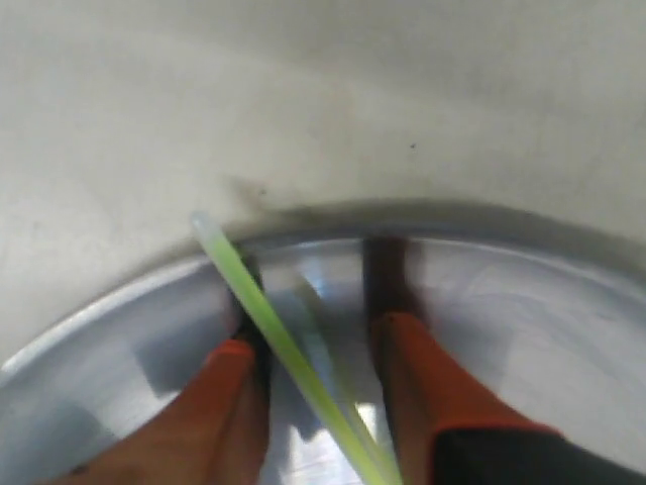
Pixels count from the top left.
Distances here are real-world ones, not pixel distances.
**Question:** What's the spatial distance between point 429,470 and point 22,432?
**Answer:** 99 millimeters

**Question:** nearer the camera? point 451,414 or point 428,213
**Answer:** point 451,414

**Question:** Need depth of point 291,160 from the camera.
**Answer:** 122 millimeters

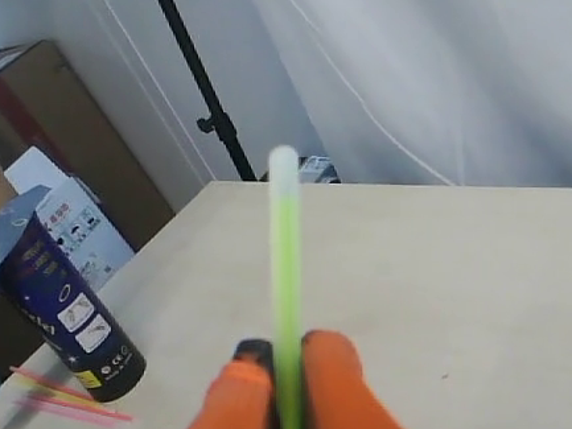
**Question:** What's the spatial distance between point 477,102 and point 91,98?
**Answer:** 1454 millimeters

**Question:** nearer the camera? point 567,354 or point 155,328
**Answer:** point 567,354

**Question:** Need depth of point 91,98 from the camera.
**Answer:** 1913 millimeters

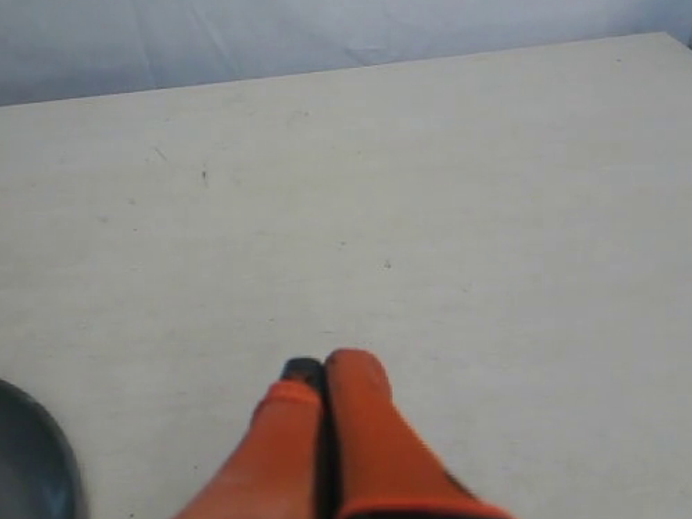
**Question:** What's the spatial distance between point 624,343 and point 565,435?
**Answer:** 74 millimeters

**Question:** nearer the camera? point 264,147 or point 624,343
**Answer:** point 624,343

**Question:** Need depth of point 555,158 from the camera.
**Answer:** 529 millimeters

